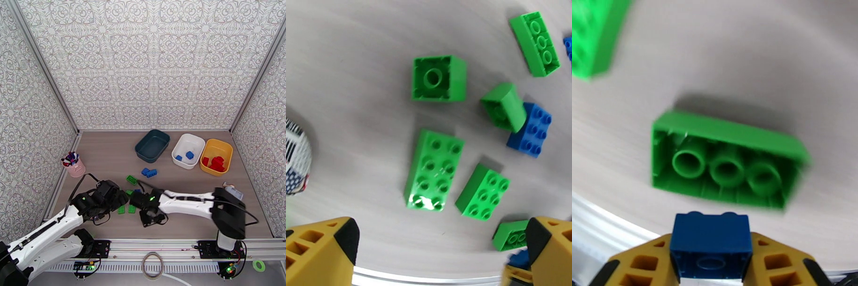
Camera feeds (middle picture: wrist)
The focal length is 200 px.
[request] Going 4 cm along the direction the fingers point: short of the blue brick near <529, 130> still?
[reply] Yep
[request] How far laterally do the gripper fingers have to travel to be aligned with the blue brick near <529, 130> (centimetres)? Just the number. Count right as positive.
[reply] +8.7
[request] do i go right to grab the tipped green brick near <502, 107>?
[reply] Yep
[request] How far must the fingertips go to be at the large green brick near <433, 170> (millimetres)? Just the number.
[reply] 61
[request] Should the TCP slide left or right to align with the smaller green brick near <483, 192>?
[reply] right
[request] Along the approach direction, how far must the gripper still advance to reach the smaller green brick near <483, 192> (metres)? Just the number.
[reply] 0.069
